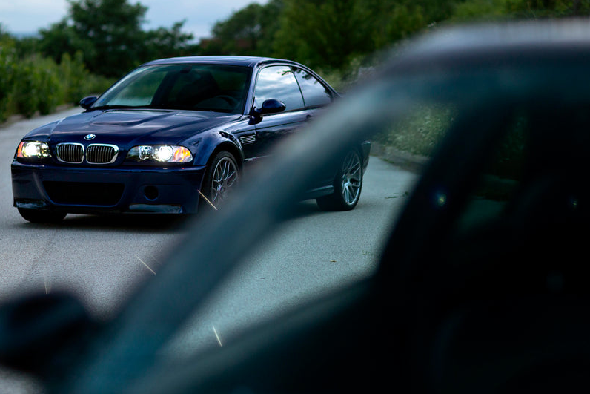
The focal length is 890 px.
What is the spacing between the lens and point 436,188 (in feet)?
6.36

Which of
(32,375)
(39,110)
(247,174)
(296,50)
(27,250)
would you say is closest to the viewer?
(32,375)

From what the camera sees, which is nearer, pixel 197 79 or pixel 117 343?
pixel 117 343

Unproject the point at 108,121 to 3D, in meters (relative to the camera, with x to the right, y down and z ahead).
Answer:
(-1.75, -0.71, 8.33)

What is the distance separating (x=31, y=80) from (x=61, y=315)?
115 feet

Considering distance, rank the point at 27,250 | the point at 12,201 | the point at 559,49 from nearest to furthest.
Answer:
the point at 559,49 → the point at 27,250 → the point at 12,201

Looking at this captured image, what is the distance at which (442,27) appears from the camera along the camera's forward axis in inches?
67.3

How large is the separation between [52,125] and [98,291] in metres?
3.22

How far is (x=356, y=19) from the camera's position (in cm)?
4541

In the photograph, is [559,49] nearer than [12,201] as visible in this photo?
Yes

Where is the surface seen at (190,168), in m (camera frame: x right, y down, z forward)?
(-0.91, -0.25, 7.75)

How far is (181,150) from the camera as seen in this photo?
7771mm

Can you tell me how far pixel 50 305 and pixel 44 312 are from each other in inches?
0.7

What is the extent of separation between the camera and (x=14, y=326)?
1.87m

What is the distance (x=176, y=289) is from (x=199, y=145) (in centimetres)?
651

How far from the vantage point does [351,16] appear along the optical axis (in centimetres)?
4541

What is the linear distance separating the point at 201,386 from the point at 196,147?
21.4ft

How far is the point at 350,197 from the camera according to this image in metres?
8.19

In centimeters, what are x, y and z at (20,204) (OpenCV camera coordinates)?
(-257, 7, 835)

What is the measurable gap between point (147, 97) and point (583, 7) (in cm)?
692

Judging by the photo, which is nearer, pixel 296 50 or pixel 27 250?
pixel 27 250

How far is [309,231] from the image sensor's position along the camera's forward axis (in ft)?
26.5

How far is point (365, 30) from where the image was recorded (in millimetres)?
45791
